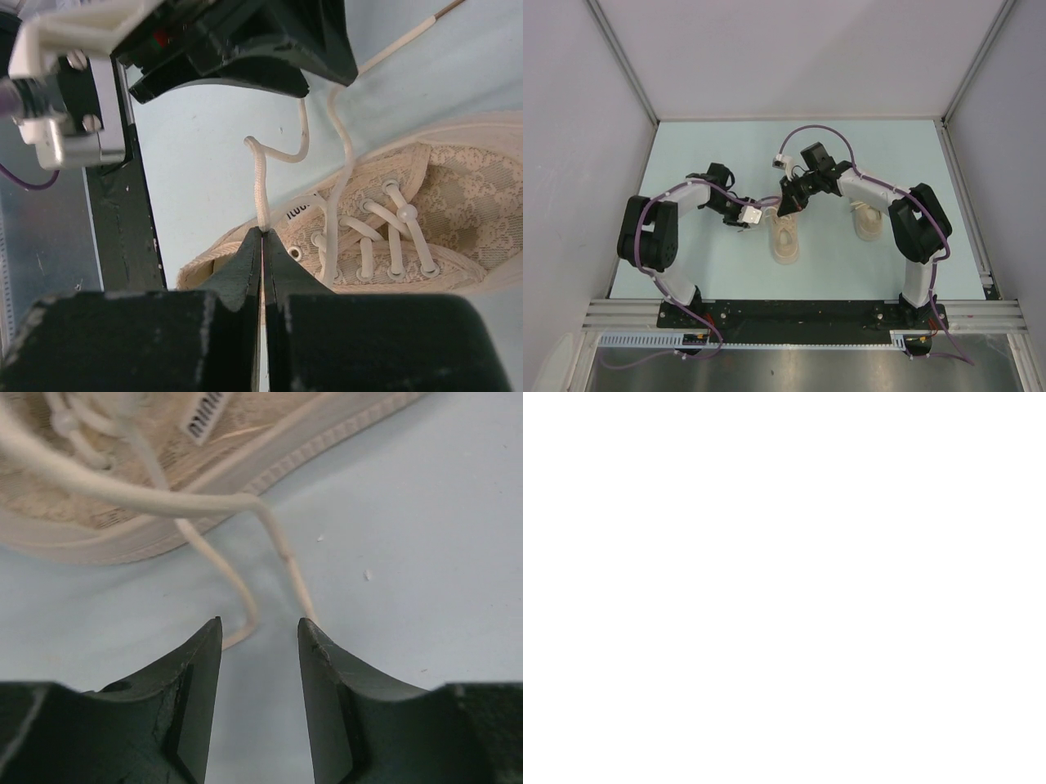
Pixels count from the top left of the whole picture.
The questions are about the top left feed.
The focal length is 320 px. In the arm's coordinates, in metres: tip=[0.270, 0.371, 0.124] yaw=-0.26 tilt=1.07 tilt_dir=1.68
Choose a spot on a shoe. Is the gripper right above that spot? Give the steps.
Shoe: pixel (457, 204)
Going straight down, the gripper lands at: (300, 230)
Gap right in the image ≈ 0.076 m
Gap up in the image ≈ 0.014 m
Image right, in the arm's axes = (cos(yaw), sin(yaw)) = (cos(-0.26), sin(-0.26)) = (0.966, -0.257)
Image up, in the arm's axes = (-sin(yaw), cos(yaw)) = (0.257, 0.966)
Move = gap right · image right + gap up · image up = 0.076 · (0.966, -0.257) + 0.014 · (0.257, 0.966) = (0.077, -0.006) m
Goal = tip + move = (0.270, 0.371) + (0.077, -0.006) = (0.347, 0.365) m
Distance to move = √(0.077² + (-0.006)²) = 0.077 m
Lined up (within 0.02 m)? 0.077 ≥ 0.02, so no
